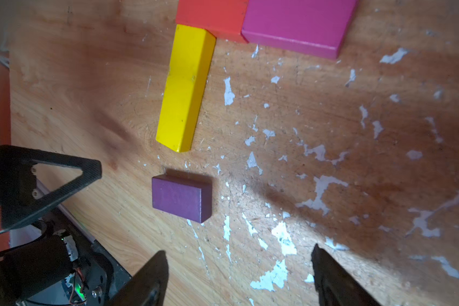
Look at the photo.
Which direction along each gripper axis, and how far, to get the fingertips on the long yellow block at (194, 41) (meters)? Round it. -> 0.04 meters to the left / 0.10 meters up / 0.10 meters forward
Find the left/right offset of the red block at (216, 14) relative to the tips of the gripper. In meters, please. Round it. -> 0.02 meters to the left
Please check if the fingers are aligned to the purple block at (182, 197) within 0.04 meters. True or false? -> false
In the wrist camera, up or down from the end effector centerline, how far is the red block at (216, 14) (meters)? Round it. -> 0.11 meters up
how far is the purple block at (182, 197) in front of gripper along the direction its pointing
In meters, please. Round it. -> 0.06 meters
Estimate depth: the red block at (216, 14). In meters, please. Round it. -> 0.13 meters
